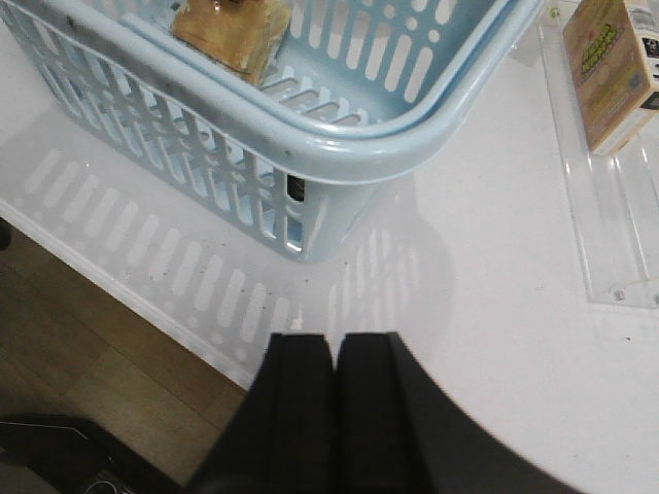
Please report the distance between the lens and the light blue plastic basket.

around 445 millimetres

